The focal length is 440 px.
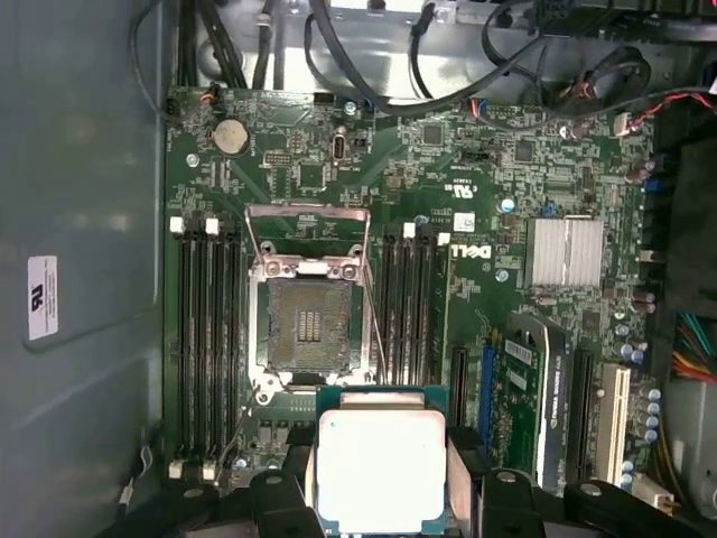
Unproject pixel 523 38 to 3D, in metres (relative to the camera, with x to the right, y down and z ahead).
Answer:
(0.109, -0.155, 0.289)

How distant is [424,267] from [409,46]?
144mm

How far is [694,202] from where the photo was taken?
0.247 meters

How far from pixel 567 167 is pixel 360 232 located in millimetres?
139

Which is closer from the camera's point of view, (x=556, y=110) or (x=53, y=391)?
(x=53, y=391)

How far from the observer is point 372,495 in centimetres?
14.5

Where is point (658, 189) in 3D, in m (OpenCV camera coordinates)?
(0.189, -0.053, 0.277)

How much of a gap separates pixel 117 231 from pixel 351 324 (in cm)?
14.1

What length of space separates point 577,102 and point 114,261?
0.281 m

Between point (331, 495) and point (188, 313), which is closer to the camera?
point (331, 495)

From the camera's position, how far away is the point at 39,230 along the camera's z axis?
0.525ft

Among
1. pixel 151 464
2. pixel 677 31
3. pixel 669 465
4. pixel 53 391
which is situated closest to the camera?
pixel 53 391

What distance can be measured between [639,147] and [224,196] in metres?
0.266

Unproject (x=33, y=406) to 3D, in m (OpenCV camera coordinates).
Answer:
(-0.120, 0.048, 0.161)

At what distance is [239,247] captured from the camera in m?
0.272

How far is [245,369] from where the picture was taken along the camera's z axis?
281 millimetres

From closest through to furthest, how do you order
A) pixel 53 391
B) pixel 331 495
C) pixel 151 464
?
pixel 331 495
pixel 53 391
pixel 151 464

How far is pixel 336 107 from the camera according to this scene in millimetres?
273

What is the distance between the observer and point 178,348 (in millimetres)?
275

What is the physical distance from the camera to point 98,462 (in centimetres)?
21.2

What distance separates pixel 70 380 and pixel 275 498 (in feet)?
0.441

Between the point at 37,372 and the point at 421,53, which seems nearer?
the point at 37,372

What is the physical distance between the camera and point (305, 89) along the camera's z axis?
285 millimetres
